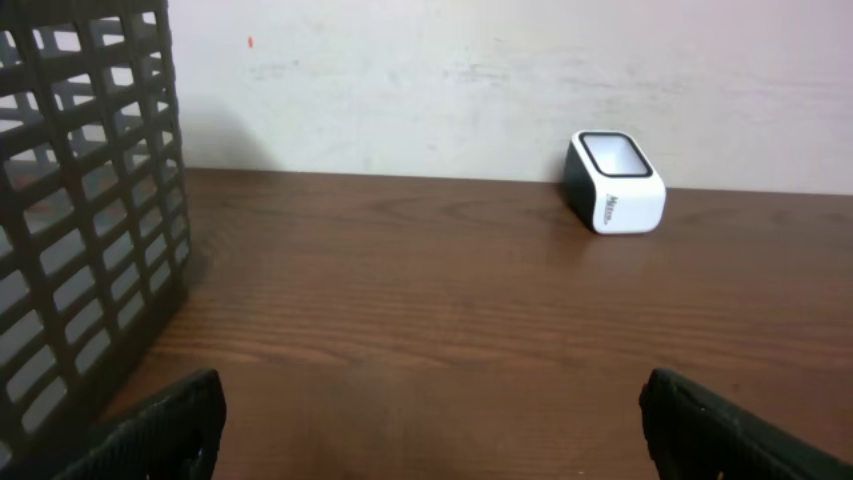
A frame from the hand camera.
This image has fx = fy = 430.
measured fingertip distance to the grey basket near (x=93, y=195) (millimeters) ... 242
